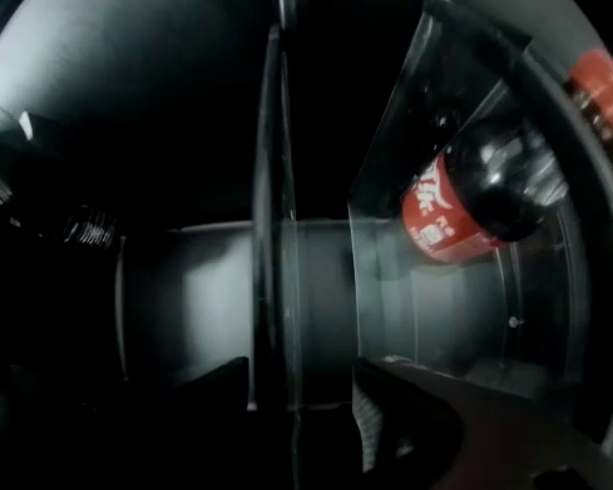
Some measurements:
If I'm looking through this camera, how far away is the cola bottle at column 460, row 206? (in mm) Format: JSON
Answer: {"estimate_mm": 75}
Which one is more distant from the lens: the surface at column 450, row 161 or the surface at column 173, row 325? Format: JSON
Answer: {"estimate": "surface at column 173, row 325"}
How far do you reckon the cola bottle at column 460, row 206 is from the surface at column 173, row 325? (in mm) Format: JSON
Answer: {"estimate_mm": 357}
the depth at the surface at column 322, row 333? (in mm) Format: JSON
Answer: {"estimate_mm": 244}
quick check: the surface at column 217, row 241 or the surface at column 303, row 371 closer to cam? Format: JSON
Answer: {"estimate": "surface at column 303, row 371"}
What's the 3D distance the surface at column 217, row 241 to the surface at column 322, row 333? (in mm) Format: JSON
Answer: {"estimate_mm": 210}
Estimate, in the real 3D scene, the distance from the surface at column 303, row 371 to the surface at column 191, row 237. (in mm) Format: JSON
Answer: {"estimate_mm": 270}
